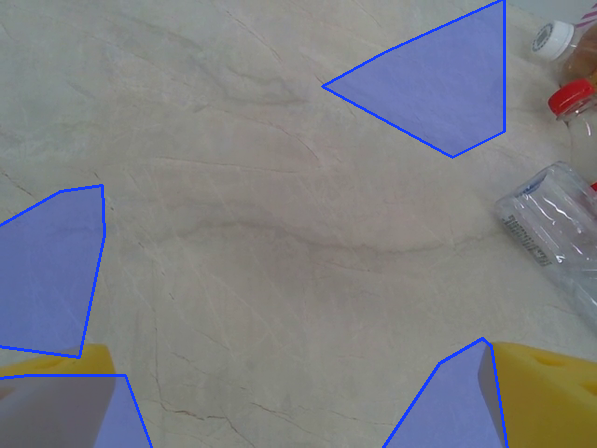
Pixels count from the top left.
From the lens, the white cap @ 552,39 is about 31.4 cm away.
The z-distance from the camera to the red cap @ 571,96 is 29.2 cm.
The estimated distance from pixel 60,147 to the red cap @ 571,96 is 38.9 cm.
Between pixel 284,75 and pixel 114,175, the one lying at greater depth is pixel 284,75.
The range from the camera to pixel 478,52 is 35.3 cm.
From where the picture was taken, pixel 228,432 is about 19.9 cm away.
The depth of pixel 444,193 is 28.2 cm.
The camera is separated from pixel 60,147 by 24.9 cm.
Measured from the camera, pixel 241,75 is 29.7 cm away.
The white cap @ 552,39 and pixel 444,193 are 17.6 cm apart.
